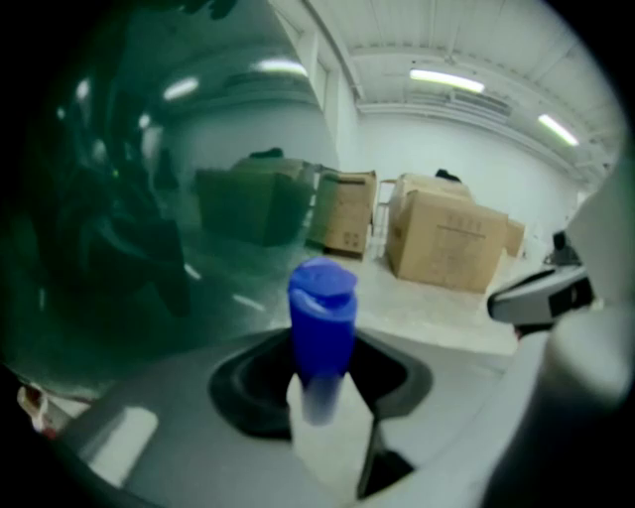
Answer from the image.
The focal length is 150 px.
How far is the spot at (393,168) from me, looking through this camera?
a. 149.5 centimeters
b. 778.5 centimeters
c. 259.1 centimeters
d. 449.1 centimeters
c
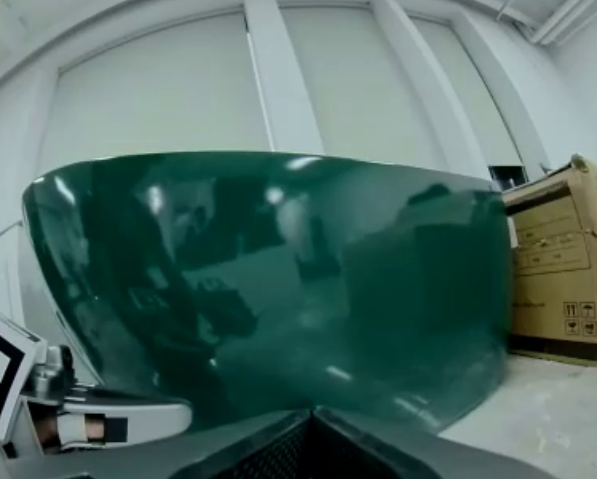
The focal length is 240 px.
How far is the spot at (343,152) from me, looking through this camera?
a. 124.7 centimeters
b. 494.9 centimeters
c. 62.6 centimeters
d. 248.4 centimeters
a
